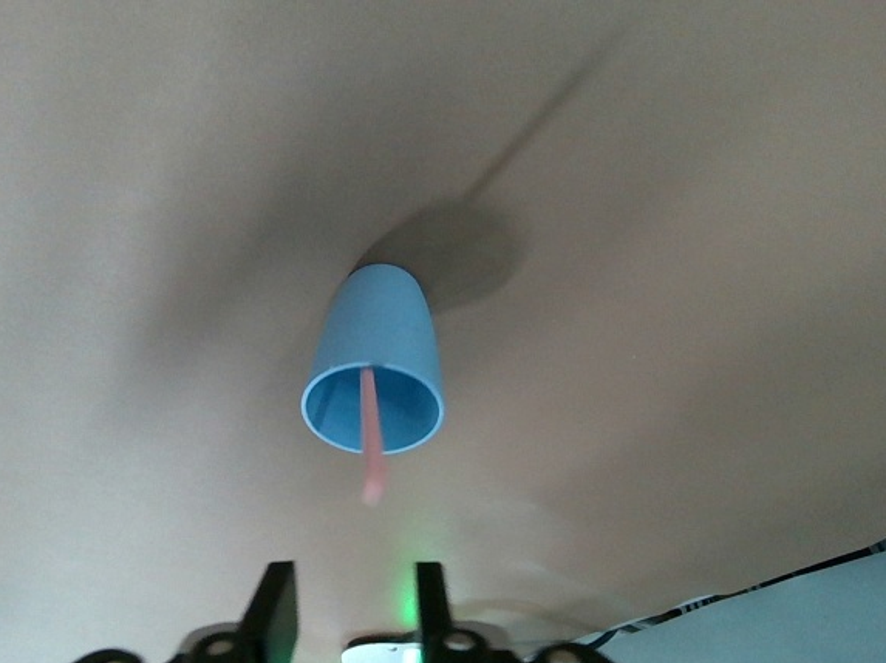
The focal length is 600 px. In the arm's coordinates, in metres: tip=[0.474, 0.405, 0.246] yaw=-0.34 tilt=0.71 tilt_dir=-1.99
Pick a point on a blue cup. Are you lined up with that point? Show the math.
Blue cup: at (379, 323)
Where the gripper would land if lowered straight down: (399, 157)
Gap right in the image ≈ -0.007 m
Gap up in the image ≈ -0.053 m
Image right, in the arm's axes = (cos(yaw), sin(yaw)) = (cos(-0.34), sin(-0.34)) = (0.943, -0.333)
Image up, in the arm's axes = (-sin(yaw), cos(yaw)) = (0.333, 0.943)
Move = gap right · image right + gap up · image up = -0.007 · (0.943, -0.333) + (-0.053) · (0.333, 0.943) = (-0.024, -0.048) m
Goal = tip + move = (0.474, 0.405) + (-0.024, -0.048) = (0.450, 0.357) m
Length of the move = √((-0.024)² + (-0.048)²) = 0.054 m
Lined up (within 0.02 m)? 0.054 ≥ 0.02, so no
